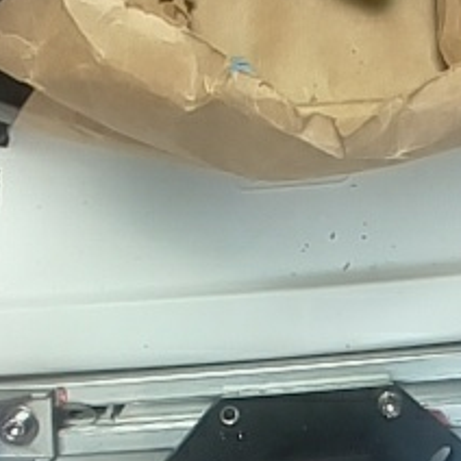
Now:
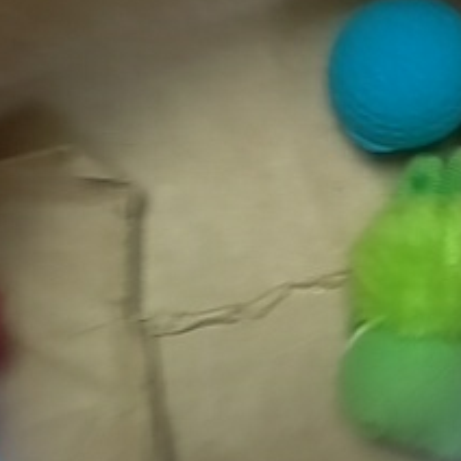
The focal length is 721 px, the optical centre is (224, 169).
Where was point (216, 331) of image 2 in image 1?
out of view
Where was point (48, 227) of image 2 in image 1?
out of view
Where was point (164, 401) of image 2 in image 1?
out of view
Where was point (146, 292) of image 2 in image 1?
out of view
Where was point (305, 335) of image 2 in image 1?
out of view
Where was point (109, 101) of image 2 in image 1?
out of view
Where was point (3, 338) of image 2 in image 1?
out of view
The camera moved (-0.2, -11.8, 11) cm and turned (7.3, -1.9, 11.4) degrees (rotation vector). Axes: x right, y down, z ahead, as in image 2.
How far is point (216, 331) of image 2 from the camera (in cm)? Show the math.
Same point in image 1: out of view, so can't triangulate
Depth ≈ 20.1 cm
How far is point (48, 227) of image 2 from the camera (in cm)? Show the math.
Same point in image 1: out of view, so can't triangulate
Depth ≈ 20.5 cm
